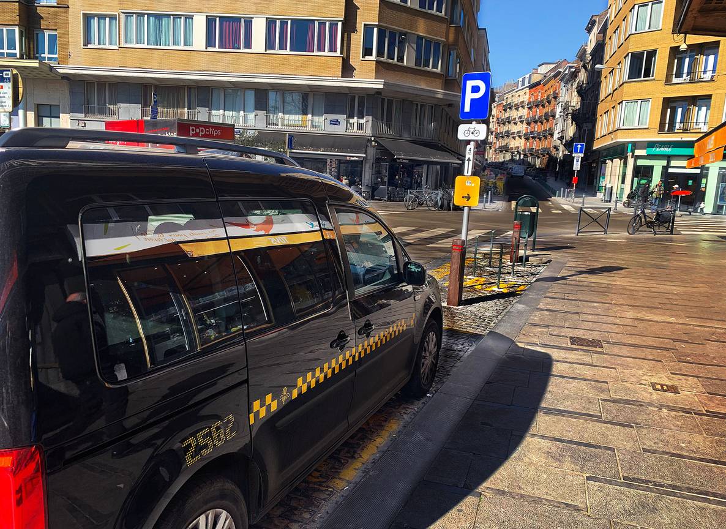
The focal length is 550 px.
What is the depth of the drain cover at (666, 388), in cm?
520.7
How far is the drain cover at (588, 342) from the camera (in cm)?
659.4
